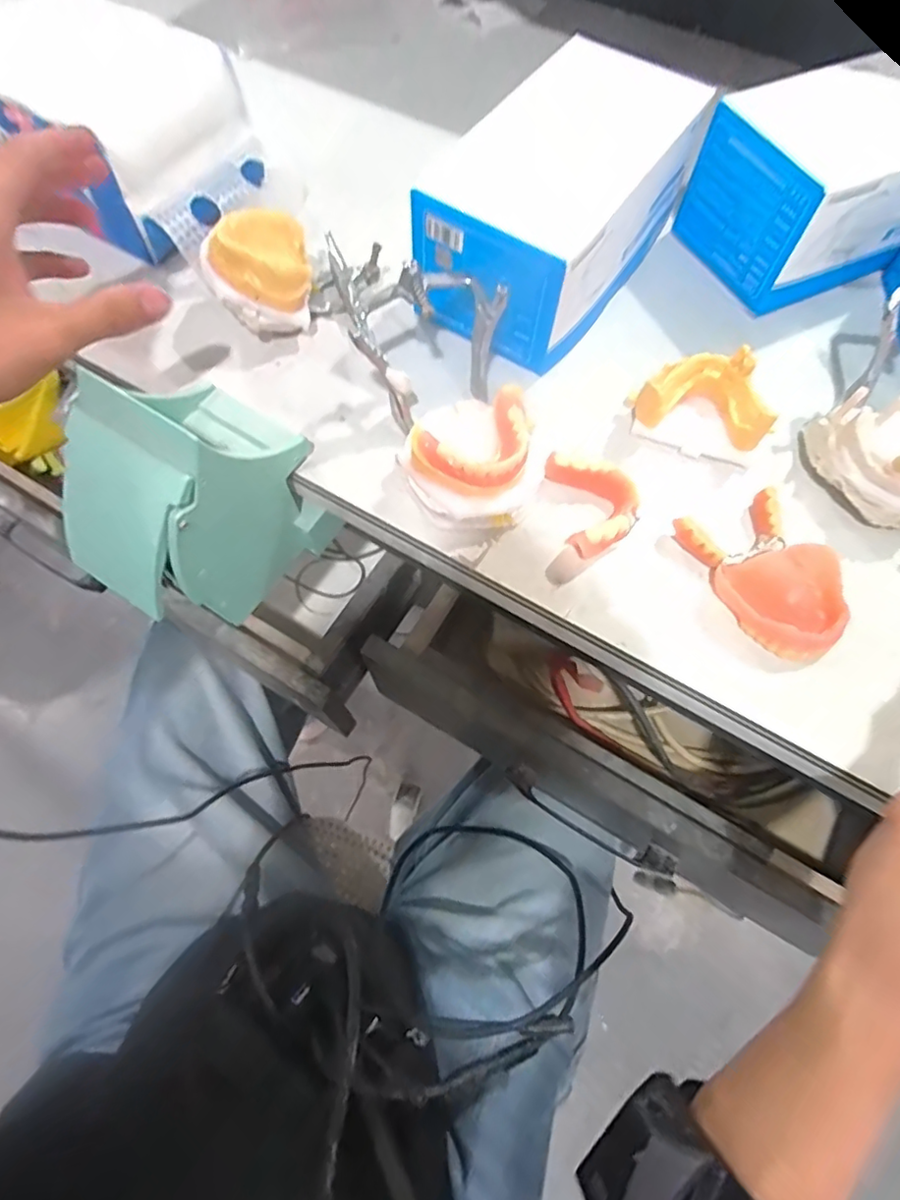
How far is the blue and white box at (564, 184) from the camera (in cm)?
36.4
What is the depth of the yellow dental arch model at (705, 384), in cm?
34.1
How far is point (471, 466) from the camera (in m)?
0.30
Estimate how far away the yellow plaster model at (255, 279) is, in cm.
35.9
